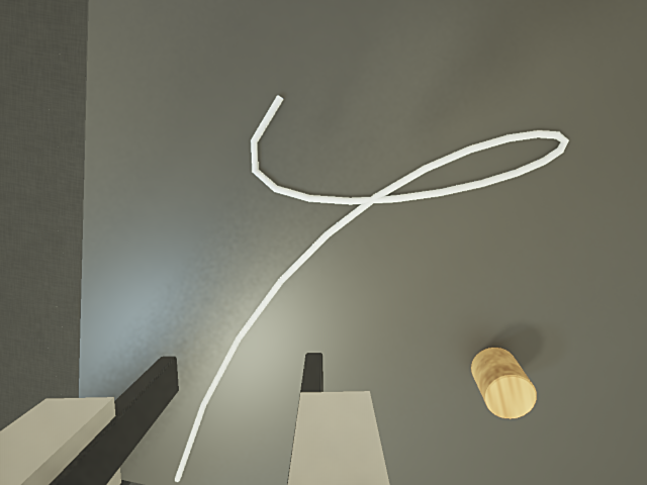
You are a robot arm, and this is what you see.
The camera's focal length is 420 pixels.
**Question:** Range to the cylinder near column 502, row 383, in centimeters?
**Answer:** 22.0 centimeters.

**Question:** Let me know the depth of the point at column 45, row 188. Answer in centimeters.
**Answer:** 98.2 centimeters.

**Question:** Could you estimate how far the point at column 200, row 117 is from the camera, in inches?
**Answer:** 9.2 inches.

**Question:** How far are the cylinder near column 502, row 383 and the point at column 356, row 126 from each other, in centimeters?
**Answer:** 15.6 centimeters.

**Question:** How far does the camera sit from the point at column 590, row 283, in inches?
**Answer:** 9.3 inches.

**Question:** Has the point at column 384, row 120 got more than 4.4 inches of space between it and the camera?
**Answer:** Yes.

